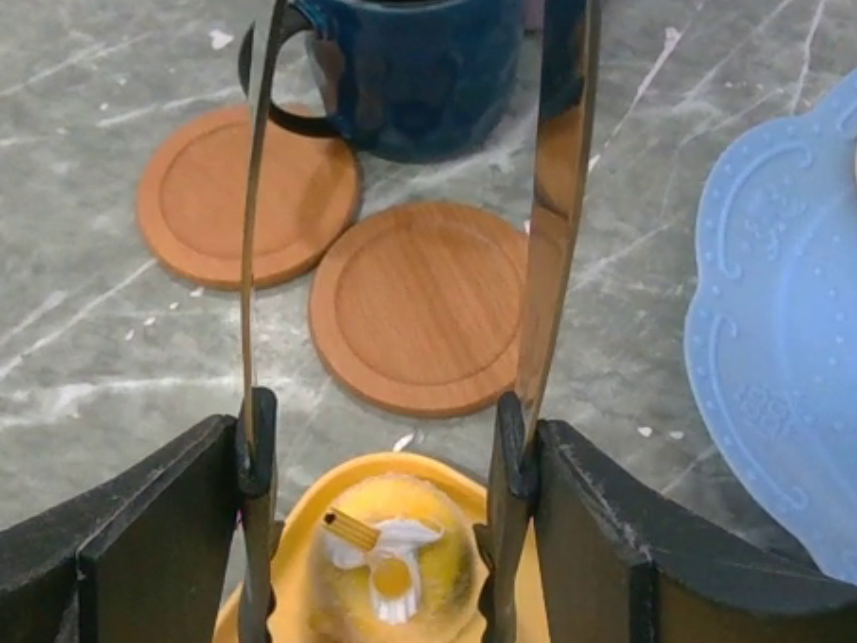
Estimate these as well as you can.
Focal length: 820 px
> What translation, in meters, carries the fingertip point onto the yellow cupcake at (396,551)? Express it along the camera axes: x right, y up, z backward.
[-0.001, -0.042, -0.081]
